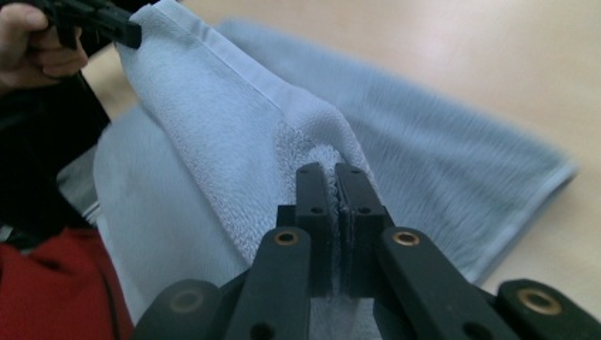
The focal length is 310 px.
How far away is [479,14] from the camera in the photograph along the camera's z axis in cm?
24.7

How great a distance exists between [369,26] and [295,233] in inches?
10.59

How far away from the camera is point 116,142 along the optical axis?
0.932 feet

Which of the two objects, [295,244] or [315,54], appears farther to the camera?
[315,54]

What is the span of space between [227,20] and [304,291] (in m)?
0.38

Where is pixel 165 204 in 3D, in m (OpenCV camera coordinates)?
(-0.101, 0.026, 0.230)

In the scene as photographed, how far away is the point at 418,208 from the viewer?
17.7 cm

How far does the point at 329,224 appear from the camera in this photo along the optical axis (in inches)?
3.03

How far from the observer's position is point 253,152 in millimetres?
169

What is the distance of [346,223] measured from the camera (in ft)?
0.27

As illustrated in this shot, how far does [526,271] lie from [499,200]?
36 mm

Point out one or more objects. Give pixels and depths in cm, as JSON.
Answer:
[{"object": "towel", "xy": [234, 119], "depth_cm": 19.0}]

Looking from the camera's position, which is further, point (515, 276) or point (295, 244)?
point (515, 276)

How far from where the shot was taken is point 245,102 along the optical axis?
7.72 inches

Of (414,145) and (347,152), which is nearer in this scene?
(347,152)

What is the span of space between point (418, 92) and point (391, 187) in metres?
0.07

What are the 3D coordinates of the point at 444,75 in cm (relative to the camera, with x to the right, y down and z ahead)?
(10.5, -6.8, 22.2)

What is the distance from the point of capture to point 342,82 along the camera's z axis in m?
0.25
